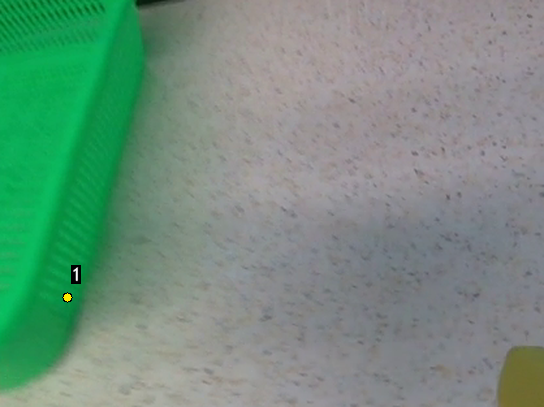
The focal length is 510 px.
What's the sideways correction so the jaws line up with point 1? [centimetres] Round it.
10 to the left
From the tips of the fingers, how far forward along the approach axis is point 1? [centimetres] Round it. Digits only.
16
